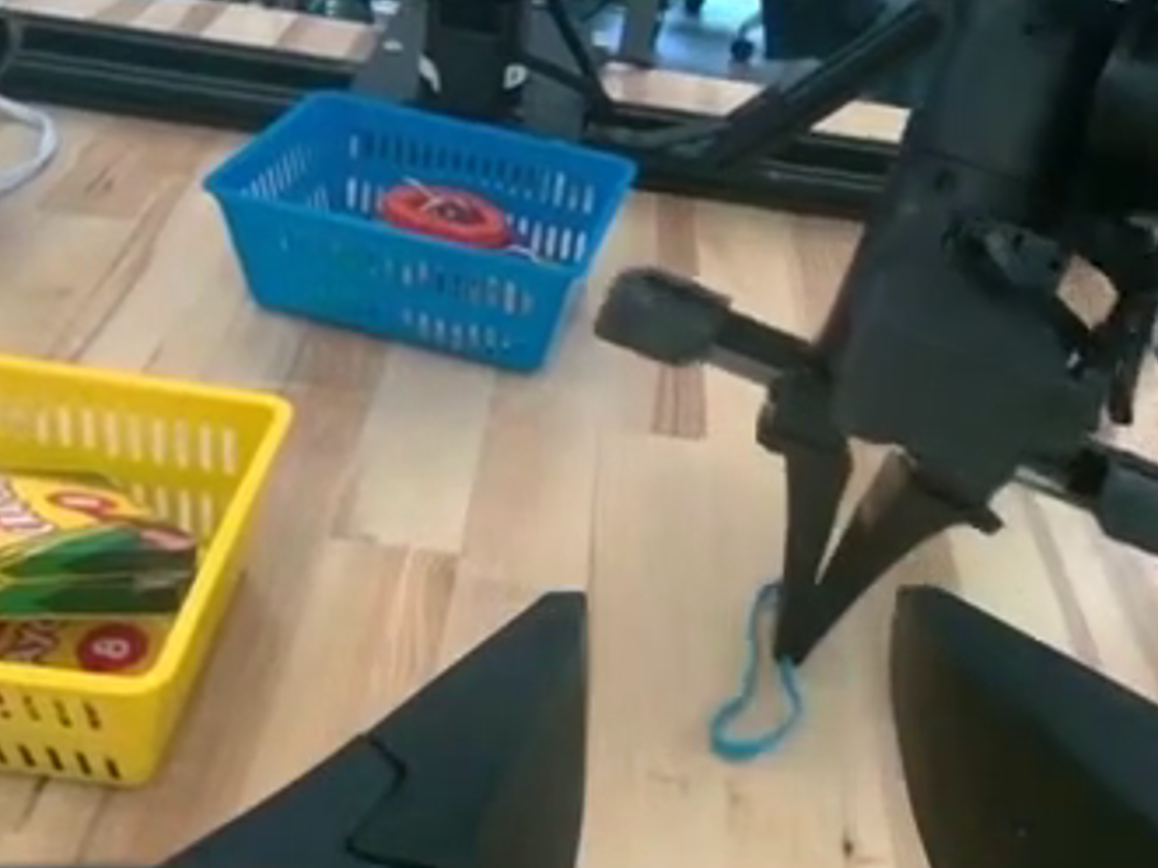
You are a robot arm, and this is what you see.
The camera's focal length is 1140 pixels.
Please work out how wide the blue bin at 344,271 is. 6.6 inches
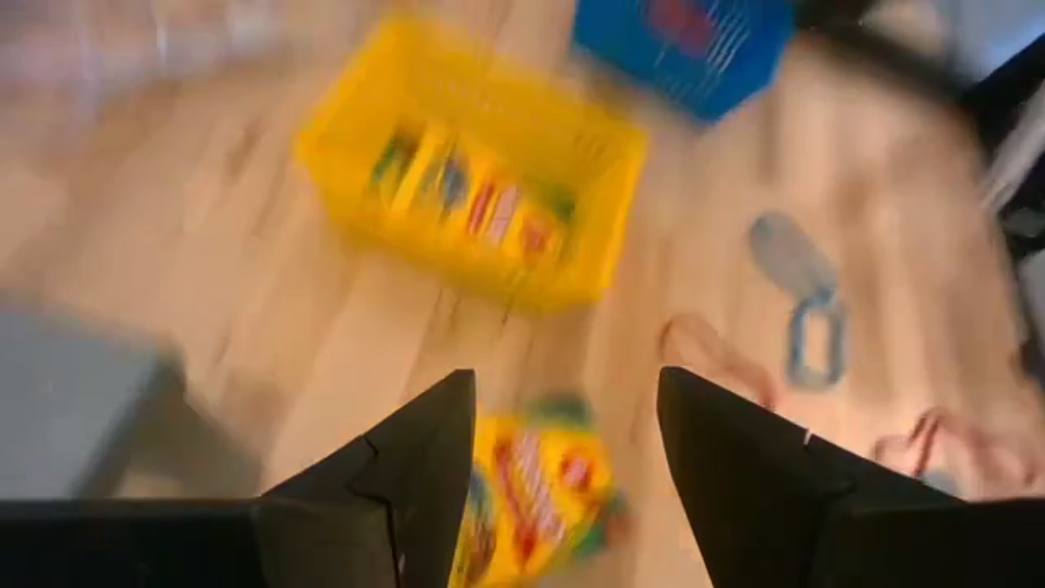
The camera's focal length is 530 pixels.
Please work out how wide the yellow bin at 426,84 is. 6.0 inches
